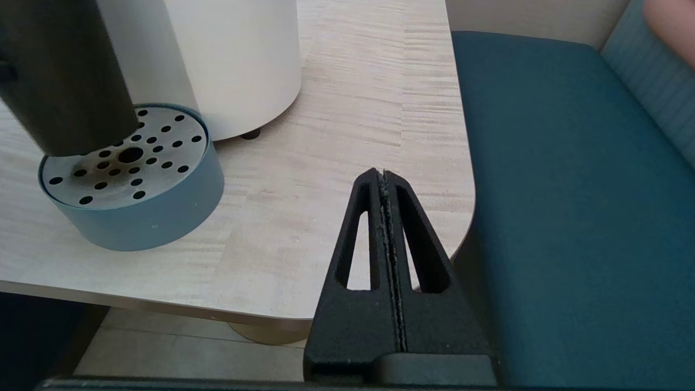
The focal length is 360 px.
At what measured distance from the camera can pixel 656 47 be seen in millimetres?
868

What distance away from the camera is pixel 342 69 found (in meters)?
0.44

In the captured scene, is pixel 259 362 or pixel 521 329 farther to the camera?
pixel 259 362

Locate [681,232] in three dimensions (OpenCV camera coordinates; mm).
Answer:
(582, 65, 613)

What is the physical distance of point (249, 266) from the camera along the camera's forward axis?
0.844 ft

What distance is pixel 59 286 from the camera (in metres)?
0.24

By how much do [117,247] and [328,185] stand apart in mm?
167

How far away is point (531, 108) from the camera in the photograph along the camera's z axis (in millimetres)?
844

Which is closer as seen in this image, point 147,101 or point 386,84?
point 147,101

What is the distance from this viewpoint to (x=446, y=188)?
311 mm

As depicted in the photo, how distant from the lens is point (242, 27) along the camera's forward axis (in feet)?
0.93

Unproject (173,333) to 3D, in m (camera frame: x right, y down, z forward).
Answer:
(-0.497, 0.395, 1.009)

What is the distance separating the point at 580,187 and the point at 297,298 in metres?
0.66

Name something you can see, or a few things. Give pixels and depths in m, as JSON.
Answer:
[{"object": "blue seat", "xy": [573, 190], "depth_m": 0.675}, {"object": "cup", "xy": [56, 74], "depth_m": 0.197}, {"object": "tray", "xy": [134, 185], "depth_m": 0.251}]

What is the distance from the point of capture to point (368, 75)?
43.2 cm

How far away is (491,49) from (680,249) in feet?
2.25

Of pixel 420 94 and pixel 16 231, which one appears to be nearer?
pixel 16 231

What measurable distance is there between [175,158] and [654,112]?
1.07 meters
